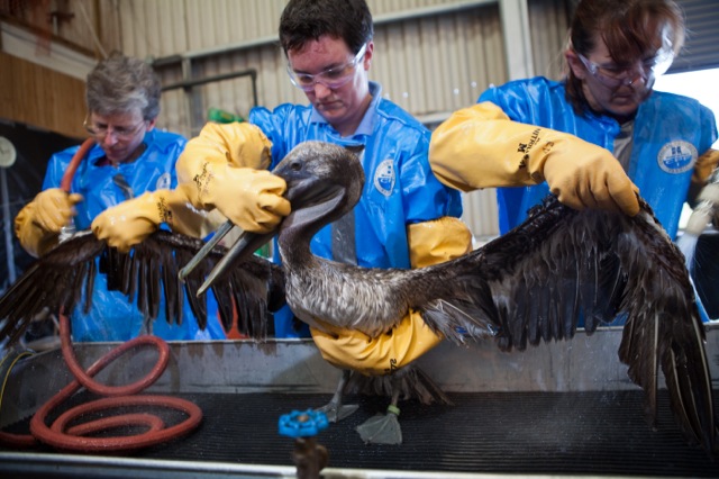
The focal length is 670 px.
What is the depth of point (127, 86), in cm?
190.9
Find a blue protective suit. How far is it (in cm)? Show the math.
Pixel: (382, 188)
Edges: (310, 107), (409, 267)
Span in pixels = sqrt((409 - 310)^2 + (267 - 107)^2) = 188 px
Actual span ≈ 43.4 cm
Distance = focal length * actual span / span in pixels = 670 * 43.4 / 188 = 154.7 cm
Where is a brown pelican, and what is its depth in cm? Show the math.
Pixel: (506, 286)
Edges: (245, 236), (703, 331)
Span in pixels = sqrt((703 - 245)^2 + (331 - 236)^2) = 468 px
Actual span ≈ 89.9 cm
Distance = focal length * actual span / span in pixels = 670 * 89.9 / 468 = 128.7 cm
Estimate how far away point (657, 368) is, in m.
1.145
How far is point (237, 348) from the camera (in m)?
1.514
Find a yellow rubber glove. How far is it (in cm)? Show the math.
Pixel: (528, 161)
Edges: (431, 136), (638, 190)
Span in pixels = sqrt((638 - 431)^2 + (190 - 136)^2) = 214 px
Actual span ≈ 37.5 cm
Distance = focal length * actual span / span in pixels = 670 * 37.5 / 214 = 117.4 cm
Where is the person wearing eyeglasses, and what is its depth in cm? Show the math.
Pixel: (114, 184)
Edges: (114, 54), (114, 340)
Span in pixels = 340 - 54 = 286 px
Actual span ≈ 82.2 cm
Distance = focal length * actual span / span in pixels = 670 * 82.2 / 286 = 192.6 cm
